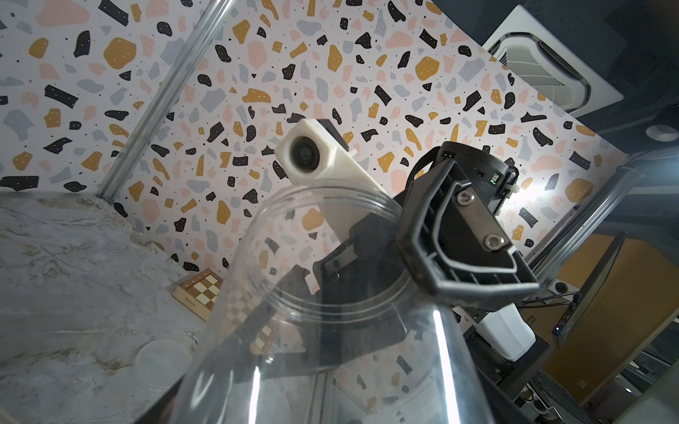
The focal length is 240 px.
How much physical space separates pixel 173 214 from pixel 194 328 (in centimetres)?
32.4

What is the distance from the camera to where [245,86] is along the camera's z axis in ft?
2.034

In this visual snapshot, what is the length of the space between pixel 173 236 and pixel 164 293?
20.8cm

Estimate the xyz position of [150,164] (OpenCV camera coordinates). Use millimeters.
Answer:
(-506, -144, 651)

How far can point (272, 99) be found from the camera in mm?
623

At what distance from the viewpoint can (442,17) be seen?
1.996ft

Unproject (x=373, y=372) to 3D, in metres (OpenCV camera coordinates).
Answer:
(0.008, 0.030, 0.051)

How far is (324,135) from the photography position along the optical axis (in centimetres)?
15.2

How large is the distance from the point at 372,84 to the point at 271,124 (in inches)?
11.14

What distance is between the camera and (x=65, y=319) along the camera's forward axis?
0.357 meters

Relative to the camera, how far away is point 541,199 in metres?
0.626

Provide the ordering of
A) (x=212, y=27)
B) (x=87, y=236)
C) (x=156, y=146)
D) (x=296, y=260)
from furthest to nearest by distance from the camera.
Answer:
1. (x=156, y=146)
2. (x=212, y=27)
3. (x=87, y=236)
4. (x=296, y=260)

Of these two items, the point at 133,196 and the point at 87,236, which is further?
the point at 133,196

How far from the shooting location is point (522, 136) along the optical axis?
2.050ft

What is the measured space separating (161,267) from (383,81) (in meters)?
0.701

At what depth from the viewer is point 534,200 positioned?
62.7cm

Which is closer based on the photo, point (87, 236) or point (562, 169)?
point (87, 236)
